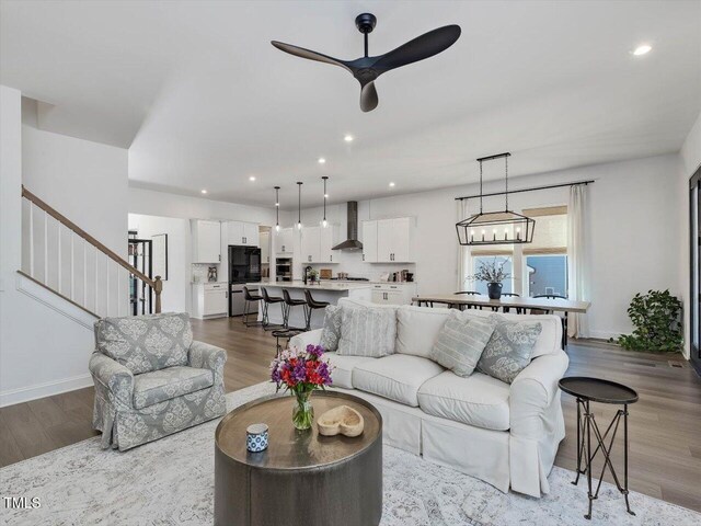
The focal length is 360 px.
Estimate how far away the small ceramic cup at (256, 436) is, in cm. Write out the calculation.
Opposite edges: (257, 423), (257, 453)
Physical size ~ 13.8 cm
Size in pixels = 453 - 423 = 30 px
Depth = focal length * physical size / size in pixels = 360 * 13.8 / 30 = 165.6 cm
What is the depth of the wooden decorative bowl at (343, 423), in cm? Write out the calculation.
Opposite edges: (316, 421), (364, 421)
Physical size ~ 24.7 cm
Size in pixels = 364 - 316 = 48 px
Depth = focal length * physical size / size in pixels = 360 * 24.7 / 48 = 185.2 cm
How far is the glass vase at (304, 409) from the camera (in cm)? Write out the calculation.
Opposite edges: (303, 392), (303, 431)
Physical size ~ 20.5 cm
Size in pixels = 431 - 392 = 39 px
Depth = focal length * physical size / size in pixels = 360 * 20.5 / 39 = 189.2 cm
